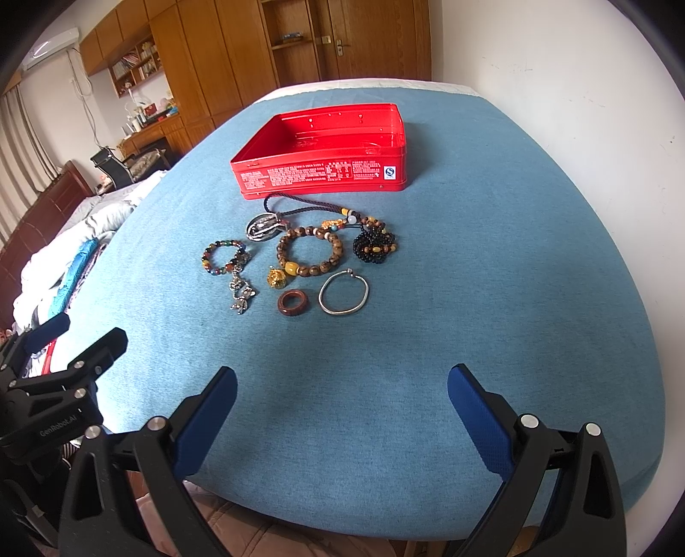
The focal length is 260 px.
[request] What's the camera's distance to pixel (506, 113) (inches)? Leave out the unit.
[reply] 25.4
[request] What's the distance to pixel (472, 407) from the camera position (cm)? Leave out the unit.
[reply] 8.3
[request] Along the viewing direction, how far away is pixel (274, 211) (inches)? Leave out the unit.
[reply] 13.3
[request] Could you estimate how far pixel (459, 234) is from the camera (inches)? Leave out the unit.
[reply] 10.8
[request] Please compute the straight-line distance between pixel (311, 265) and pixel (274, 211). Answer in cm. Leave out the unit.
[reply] 12.2
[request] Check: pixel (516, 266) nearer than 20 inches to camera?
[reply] Yes
